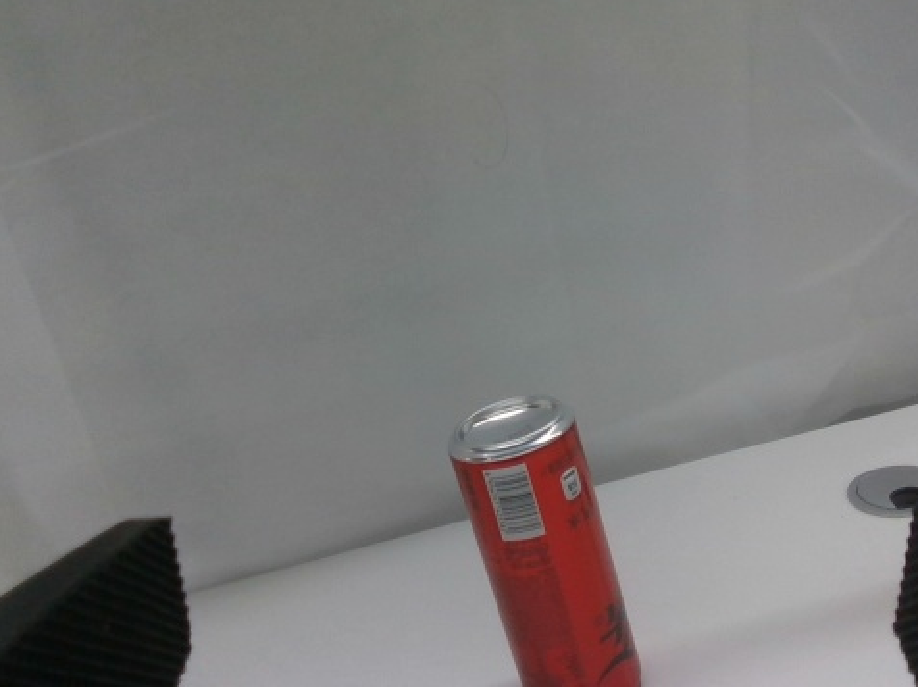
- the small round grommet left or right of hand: Right.
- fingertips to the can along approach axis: 19.7 centimeters.
